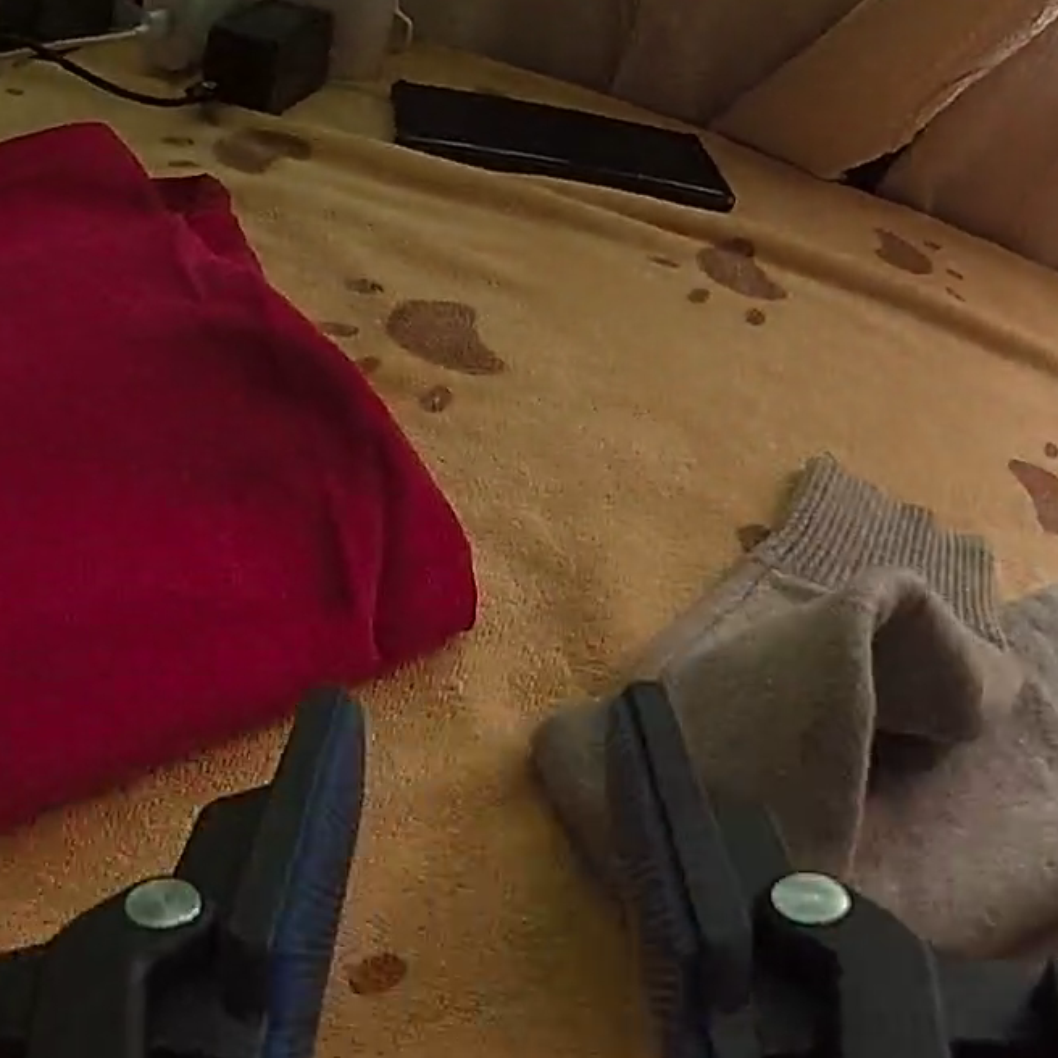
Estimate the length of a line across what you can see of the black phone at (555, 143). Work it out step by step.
Actual size ≈ 15.9 cm
Endpoints: (394, 112), (722, 175)
Size in pixels = √((722 - 394)² + (175 - 112)²) = 334 px
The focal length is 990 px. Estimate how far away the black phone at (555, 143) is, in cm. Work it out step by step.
Distance from the camera = focal length × actual size / size in pixels = 990 × 15.9 / 334 = 47.1 cm
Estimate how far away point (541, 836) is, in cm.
19.7
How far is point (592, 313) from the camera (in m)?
0.355
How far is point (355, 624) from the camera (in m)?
0.217
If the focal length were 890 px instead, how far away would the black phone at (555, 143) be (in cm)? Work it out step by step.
Distance from the camera = focal length × actual size / size in pixels = 890 × 15.9 / 334 = 42.4 cm
